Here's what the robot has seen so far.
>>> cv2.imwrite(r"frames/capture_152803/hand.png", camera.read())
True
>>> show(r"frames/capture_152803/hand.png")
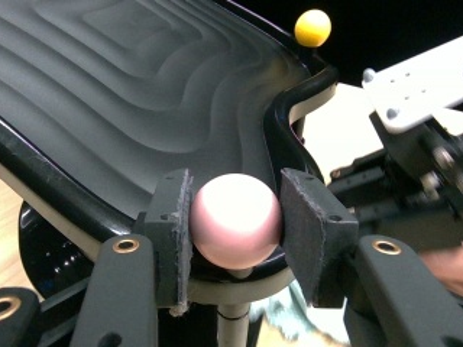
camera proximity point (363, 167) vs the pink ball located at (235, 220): The pink ball located at (235, 220)
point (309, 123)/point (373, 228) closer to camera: Point (373, 228)
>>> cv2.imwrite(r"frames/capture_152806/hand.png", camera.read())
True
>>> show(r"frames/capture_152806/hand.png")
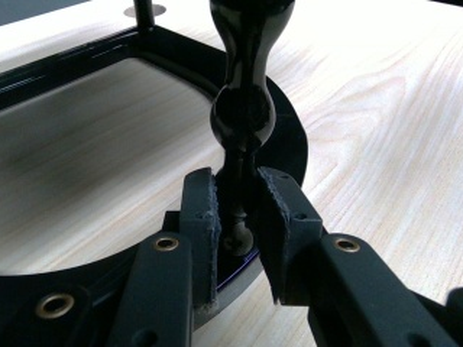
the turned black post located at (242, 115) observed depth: 82 mm
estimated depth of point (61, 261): 135 mm
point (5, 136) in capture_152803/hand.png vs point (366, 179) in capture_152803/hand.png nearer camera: Point (5, 136) in capture_152803/hand.png
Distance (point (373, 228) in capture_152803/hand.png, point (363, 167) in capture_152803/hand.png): 51 mm
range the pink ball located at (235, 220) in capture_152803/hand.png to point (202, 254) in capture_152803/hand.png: 16 mm
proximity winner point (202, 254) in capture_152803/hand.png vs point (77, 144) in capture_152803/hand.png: Point (202, 254) in capture_152803/hand.png
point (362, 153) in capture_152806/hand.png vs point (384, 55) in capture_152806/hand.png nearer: Point (362, 153) in capture_152806/hand.png
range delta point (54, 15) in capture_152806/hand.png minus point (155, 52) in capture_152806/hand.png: 76 mm
